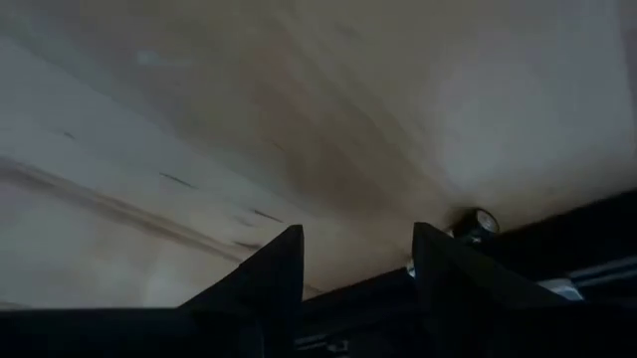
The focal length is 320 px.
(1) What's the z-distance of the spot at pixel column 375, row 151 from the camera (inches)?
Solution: Maybe 3.5 in.
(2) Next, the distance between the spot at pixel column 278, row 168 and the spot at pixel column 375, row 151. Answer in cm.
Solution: Roughly 2.8 cm.
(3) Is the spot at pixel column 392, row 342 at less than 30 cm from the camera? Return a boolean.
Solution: True
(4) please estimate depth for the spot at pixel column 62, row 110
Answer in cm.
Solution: It's 7.7 cm away.
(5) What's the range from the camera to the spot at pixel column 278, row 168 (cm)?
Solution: Roughly 9.5 cm.
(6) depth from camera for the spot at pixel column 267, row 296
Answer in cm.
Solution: The depth is 6.4 cm.
